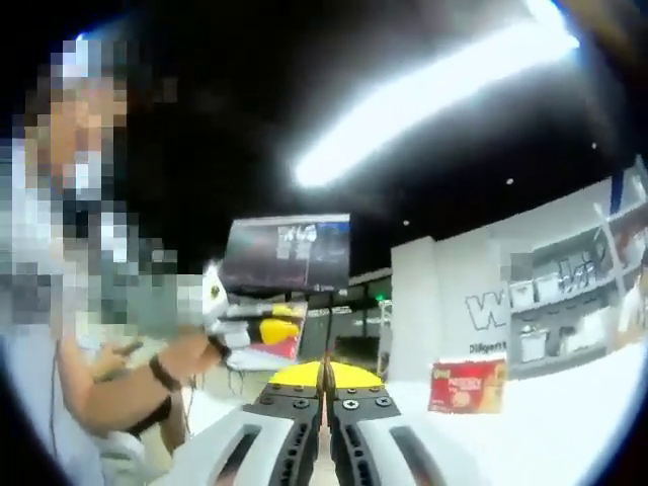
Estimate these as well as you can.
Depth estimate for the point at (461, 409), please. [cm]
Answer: The point at (461, 409) sits about 40.9 cm away.
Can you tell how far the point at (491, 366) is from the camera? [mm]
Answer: It's roughly 401 mm from the lens.
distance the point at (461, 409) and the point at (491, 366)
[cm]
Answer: Around 15.4 cm, point to point.
